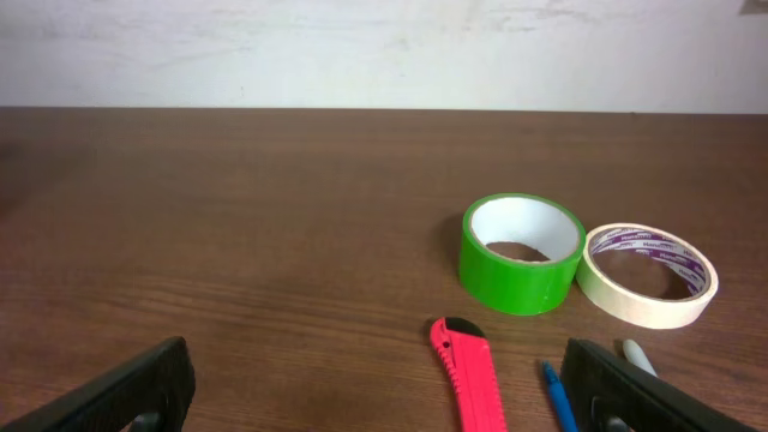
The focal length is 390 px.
gripper right or left of the green tape roll seen at <521, 287>?
Left.
To get the green tape roll seen at <521, 287> over to the white tape roll seen at <652, 312>, would it have to go right or left in the image?
Right.
